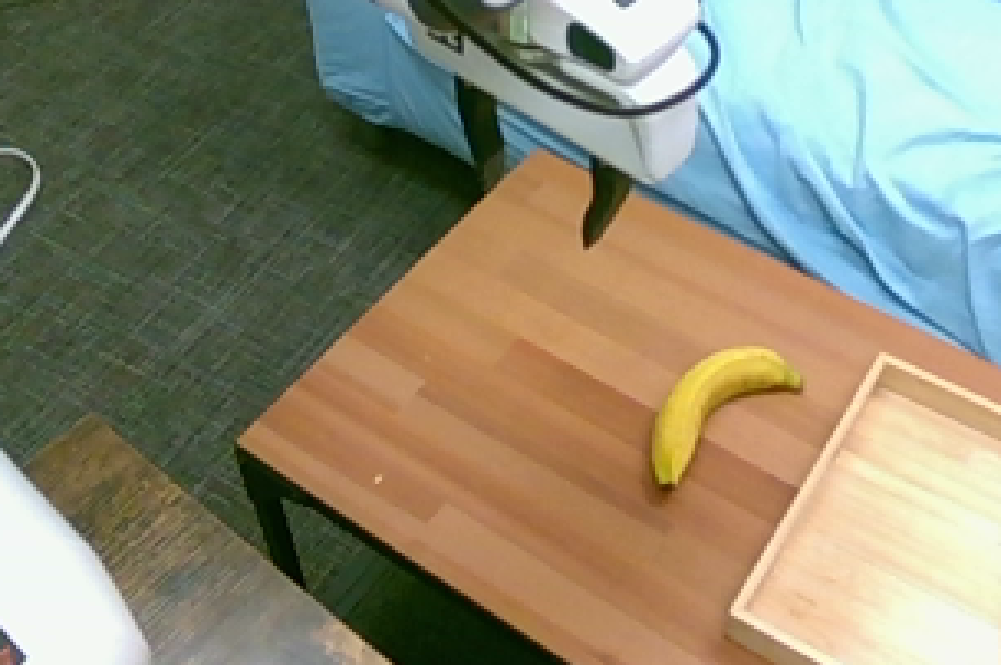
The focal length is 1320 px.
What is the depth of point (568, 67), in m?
0.773
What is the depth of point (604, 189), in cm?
82.7
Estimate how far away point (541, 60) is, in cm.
78.2
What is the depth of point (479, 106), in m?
0.869
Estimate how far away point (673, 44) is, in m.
0.724
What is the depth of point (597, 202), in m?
0.840
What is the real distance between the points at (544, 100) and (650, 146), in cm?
8.2
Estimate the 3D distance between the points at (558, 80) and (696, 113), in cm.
8.4
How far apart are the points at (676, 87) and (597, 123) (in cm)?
6.2
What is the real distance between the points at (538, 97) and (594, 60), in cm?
7.9
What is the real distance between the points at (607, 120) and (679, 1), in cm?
8.5
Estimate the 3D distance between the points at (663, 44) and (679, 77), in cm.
2.9
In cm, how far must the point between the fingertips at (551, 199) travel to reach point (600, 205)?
6.4
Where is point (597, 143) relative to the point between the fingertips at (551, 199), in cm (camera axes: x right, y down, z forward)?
2.5, -3.1, -9.2
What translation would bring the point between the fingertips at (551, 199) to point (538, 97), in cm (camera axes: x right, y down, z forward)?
-1.1, -5.9, -9.1
